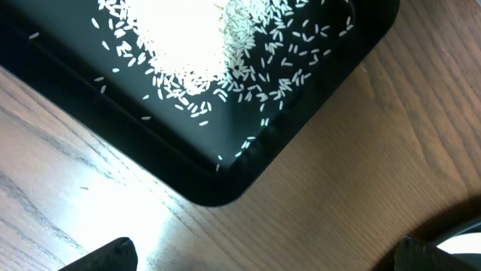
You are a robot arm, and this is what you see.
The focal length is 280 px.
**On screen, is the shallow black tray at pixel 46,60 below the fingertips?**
no

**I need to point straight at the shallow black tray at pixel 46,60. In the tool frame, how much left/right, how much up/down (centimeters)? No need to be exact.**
14 centimeters to the left and 5 centimeters up

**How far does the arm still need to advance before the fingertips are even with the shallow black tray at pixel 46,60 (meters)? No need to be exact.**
0.11 meters

